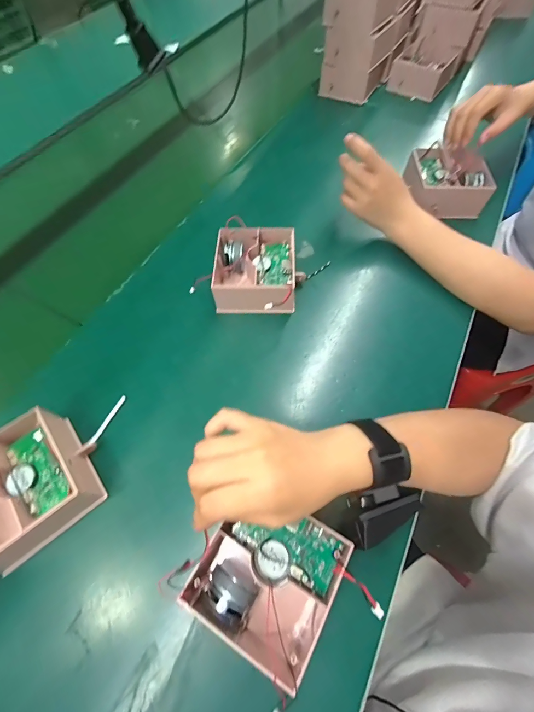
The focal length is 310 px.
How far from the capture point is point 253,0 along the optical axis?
3.223 feet

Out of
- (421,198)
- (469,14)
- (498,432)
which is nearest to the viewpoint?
(498,432)

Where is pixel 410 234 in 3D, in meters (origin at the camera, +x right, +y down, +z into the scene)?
(0.189, -0.161, 0.406)

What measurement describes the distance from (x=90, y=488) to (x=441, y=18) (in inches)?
38.46

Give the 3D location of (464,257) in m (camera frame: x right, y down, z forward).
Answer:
(0.248, -0.123, 0.387)

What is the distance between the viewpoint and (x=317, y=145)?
2.016ft

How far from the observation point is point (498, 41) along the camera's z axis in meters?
0.773

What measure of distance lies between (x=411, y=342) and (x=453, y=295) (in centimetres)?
9.9

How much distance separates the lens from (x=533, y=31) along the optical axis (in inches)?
29.13

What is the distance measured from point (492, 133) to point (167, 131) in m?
0.521

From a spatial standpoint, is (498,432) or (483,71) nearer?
(498,432)

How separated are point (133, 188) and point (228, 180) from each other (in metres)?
0.188

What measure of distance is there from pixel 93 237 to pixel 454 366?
0.606m

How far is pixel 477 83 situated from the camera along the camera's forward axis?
2.659 feet

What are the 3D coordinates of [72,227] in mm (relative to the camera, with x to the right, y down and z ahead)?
(-331, -219, 524)

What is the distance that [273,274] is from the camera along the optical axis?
15.34 inches

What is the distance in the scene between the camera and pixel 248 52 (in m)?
1.095

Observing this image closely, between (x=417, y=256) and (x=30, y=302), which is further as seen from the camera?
(x=30, y=302)

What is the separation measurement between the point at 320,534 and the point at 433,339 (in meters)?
0.258

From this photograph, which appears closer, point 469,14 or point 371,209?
point 371,209

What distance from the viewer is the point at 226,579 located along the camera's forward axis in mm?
234

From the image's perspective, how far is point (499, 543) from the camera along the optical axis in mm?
260

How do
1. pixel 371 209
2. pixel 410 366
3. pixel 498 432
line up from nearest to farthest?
1. pixel 498 432
2. pixel 410 366
3. pixel 371 209
